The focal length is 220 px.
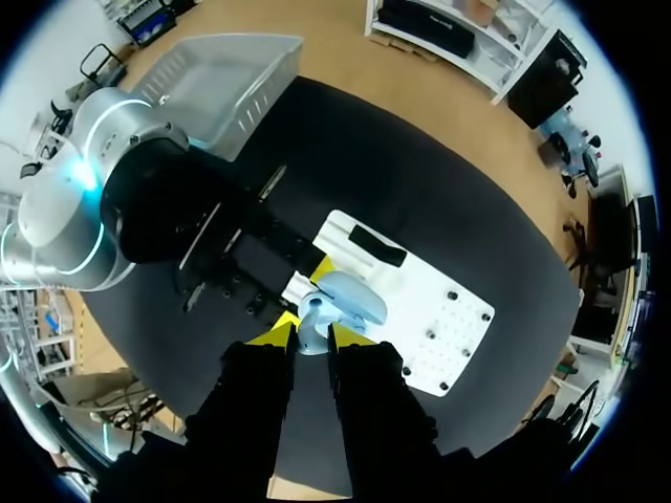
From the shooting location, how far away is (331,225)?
0.904 feet

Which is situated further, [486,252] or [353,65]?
[353,65]

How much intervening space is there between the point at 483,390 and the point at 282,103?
60.0cm

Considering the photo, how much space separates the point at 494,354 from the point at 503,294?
10.4 cm

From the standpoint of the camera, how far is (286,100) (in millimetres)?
302

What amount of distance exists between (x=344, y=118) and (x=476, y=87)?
5.692 feet

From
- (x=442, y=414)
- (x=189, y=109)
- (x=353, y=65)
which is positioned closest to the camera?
(x=442, y=414)

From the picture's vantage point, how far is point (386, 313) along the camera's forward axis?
129 millimetres

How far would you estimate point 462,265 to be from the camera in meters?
0.269

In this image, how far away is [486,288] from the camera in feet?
0.866

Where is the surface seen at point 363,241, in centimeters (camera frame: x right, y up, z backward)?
(4.8, 0.4, -25.1)

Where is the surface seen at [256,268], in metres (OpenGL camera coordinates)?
(-0.084, -0.031, -0.279)

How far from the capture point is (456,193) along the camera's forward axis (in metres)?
0.278

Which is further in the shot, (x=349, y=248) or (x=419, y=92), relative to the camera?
(x=419, y=92)

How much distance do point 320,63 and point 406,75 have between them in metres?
0.585

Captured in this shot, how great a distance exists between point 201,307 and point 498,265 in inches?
17.84

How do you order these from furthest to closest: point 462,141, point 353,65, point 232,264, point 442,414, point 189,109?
point 353,65, point 462,141, point 189,109, point 442,414, point 232,264

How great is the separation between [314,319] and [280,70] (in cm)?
32.9

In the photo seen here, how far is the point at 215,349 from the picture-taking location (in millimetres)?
271

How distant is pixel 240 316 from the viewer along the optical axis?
274 millimetres

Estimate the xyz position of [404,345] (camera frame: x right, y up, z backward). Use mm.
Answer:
(109, -133, -258)

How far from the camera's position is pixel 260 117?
0.293 metres

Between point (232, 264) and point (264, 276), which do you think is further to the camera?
point (264, 276)
